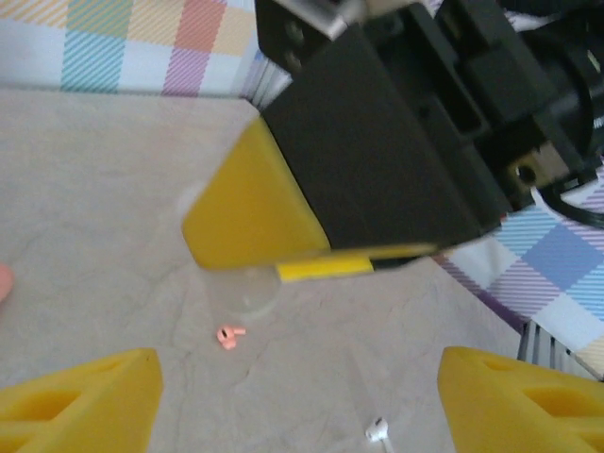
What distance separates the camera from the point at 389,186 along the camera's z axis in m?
0.081

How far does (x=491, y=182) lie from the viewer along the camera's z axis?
8.7cm

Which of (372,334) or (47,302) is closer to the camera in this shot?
(47,302)

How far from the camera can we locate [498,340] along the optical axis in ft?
1.850

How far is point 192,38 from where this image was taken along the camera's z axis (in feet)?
2.121

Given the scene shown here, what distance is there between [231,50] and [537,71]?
0.743 metres

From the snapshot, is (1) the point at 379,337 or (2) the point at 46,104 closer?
(1) the point at 379,337

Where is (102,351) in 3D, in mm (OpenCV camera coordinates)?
(-150, 96, 284)

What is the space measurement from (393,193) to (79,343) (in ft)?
0.952

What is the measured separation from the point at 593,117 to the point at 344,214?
9.8 centimetres

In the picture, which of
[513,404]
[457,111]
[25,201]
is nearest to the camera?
[513,404]

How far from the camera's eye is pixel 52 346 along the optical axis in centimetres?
27.0

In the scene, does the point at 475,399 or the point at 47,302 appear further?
the point at 47,302

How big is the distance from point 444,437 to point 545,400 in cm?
37.1

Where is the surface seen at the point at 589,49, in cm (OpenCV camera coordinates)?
(9.7, -5.9, 12.2)

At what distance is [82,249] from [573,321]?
75.1cm

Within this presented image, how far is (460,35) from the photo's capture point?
9.9 cm

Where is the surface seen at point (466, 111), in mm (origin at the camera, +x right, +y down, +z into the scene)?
(43, -30, 94)

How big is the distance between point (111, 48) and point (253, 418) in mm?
549

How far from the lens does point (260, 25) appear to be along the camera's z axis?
6.38 inches

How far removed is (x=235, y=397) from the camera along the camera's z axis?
306 millimetres

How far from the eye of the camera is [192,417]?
27.9 cm

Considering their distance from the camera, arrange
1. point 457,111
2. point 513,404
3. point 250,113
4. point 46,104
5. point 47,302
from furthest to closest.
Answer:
point 250,113
point 46,104
point 47,302
point 457,111
point 513,404
